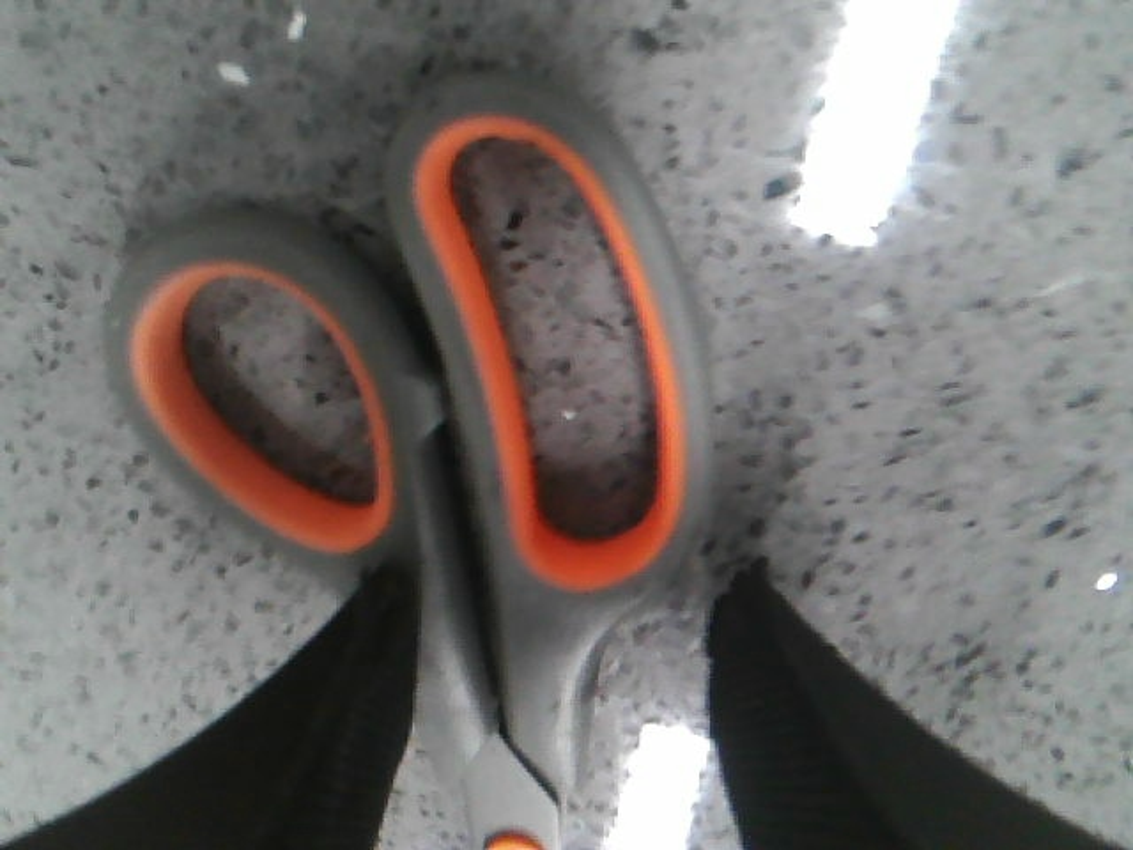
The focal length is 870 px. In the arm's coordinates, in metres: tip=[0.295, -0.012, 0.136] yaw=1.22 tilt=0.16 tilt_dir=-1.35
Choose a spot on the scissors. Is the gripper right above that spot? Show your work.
Scissors: pixel (533, 445)
Going straight down, the gripper lands at: (570, 608)
Offset right in the picture ≈ -0.007 m
Offset up in the picture ≈ 0.020 m
Picture right, in the arm's axes = (cos(yaw), sin(yaw)) = (cos(1.22), sin(1.22)) = (0.344, 0.939)
Picture up, in the arm's axes = (-sin(yaw), cos(yaw)) = (-0.939, 0.344)
Move = offset right × picture right + offset up × picture up = -0.007 × (0.344, 0.939) + 0.020 × (-0.939, 0.344) = (-0.021, 0.000) m
Target = tip + move = (0.295, -0.012) + (-0.021, 0.000) = (0.274, -0.012) m
Length of the move = √((-0.021)² + 0.000²) = 0.021 m
Lined up (within 0.02 m)? 0.021 ≥ 0.02, so no
